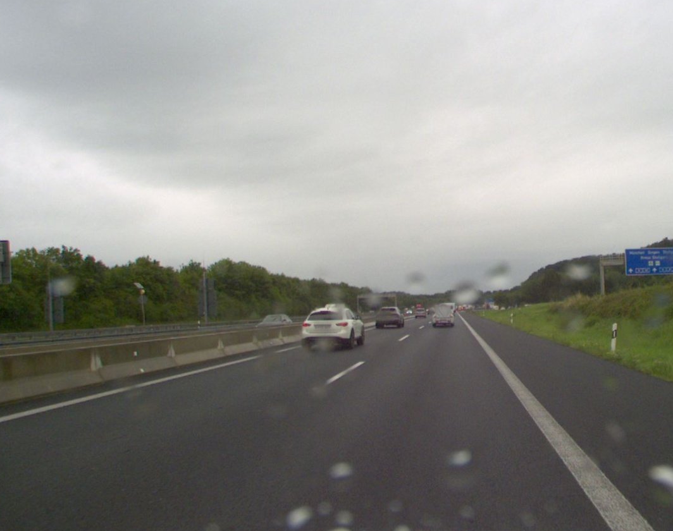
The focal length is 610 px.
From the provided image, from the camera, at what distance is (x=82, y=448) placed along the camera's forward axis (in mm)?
7412

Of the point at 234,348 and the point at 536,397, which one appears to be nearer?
the point at 536,397

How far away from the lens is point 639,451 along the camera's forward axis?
5.82 meters

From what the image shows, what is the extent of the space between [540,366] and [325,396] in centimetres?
673

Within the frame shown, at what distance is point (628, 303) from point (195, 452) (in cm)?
2956

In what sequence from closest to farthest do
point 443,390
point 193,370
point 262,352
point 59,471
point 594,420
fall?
point 59,471
point 594,420
point 443,390
point 193,370
point 262,352

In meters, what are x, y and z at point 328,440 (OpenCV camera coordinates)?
(-0.05, 2.01, 7.11)

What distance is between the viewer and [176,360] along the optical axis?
1778 cm

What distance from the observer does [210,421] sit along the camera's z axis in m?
8.85

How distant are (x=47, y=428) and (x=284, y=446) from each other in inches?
149

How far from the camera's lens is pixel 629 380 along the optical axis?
11.7m

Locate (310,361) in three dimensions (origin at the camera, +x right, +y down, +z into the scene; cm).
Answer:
(-65, 286, 1858)

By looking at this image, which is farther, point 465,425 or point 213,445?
point 465,425

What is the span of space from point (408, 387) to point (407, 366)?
4163 mm

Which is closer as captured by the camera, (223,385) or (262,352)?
(223,385)

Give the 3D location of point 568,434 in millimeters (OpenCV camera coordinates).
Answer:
(2758, 1972, 6795)

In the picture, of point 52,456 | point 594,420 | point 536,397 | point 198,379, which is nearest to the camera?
point 52,456

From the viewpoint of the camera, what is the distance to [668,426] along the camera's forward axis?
6.98 meters

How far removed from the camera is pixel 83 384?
44.0 ft

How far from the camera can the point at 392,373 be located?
1440 centimetres

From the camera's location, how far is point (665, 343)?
19.4 metres

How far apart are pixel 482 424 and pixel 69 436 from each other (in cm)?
522

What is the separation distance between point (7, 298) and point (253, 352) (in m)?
68.8
